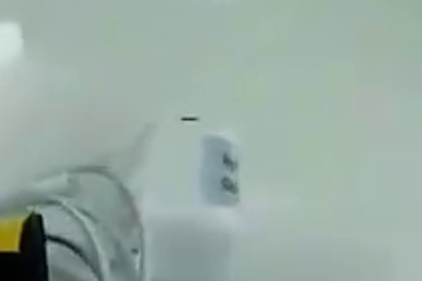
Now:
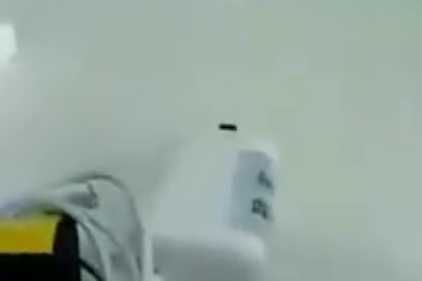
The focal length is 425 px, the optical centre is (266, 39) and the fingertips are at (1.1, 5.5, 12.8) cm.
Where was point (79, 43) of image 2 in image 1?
[79, 42]
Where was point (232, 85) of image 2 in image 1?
[224, 81]
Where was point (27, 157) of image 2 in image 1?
[34, 144]
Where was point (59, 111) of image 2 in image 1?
[63, 103]
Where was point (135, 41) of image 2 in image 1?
[132, 40]
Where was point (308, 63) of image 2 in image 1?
[294, 60]
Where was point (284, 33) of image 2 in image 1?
[271, 32]
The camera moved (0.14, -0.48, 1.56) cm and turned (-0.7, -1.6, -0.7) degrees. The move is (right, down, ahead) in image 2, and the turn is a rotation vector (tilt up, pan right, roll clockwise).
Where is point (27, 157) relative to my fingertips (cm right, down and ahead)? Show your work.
Same point in image 1: (34, 144)
Lens distortion: too large to triangulate
Estimated depth: about 15.4 cm
Right of the camera: about -10.1 cm
Down from the camera: about 5.0 cm
Offset = (right, down, depth) - fingertips = (-10.1, 5.0, 15.4) - (1.1, 5.5, 12.8) = (-11.2, -0.5, 2.6) cm
Between the fingers? no
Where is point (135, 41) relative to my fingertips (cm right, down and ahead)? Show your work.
Same point in image 1: (132, 40)
Lens distortion: too large to triangulate
Estimated depth: about 25.8 cm
Right of the camera: about -8.2 cm
Down from the camera: about 0.1 cm
Offset = (right, down, depth) - fingertips = (-8.2, 0.1, 25.8) - (1.1, 5.5, 12.8) = (-9.3, -5.4, 13.0) cm
Between the fingers? no
